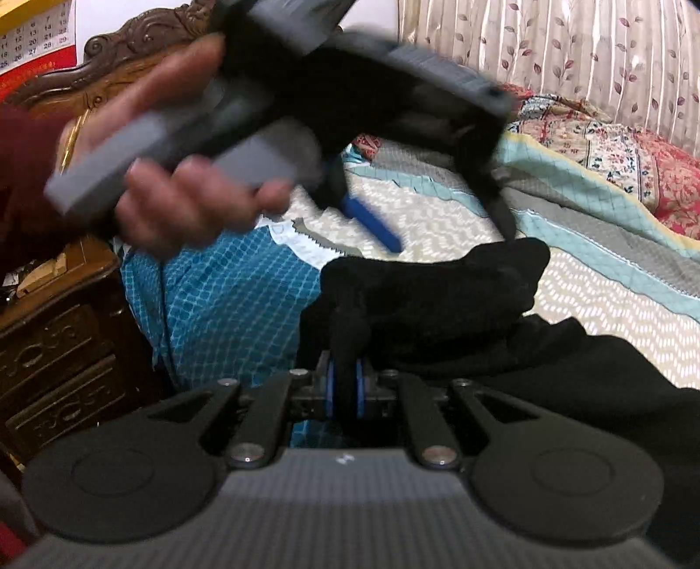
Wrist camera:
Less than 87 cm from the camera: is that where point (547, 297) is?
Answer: yes
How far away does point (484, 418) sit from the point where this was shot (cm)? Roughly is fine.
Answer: 7 cm
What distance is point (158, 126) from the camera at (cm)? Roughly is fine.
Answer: 11 cm
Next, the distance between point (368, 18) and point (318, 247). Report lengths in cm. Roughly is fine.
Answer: 124 cm
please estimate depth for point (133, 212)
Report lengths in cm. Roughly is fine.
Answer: 11 cm
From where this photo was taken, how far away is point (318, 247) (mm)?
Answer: 473 mm
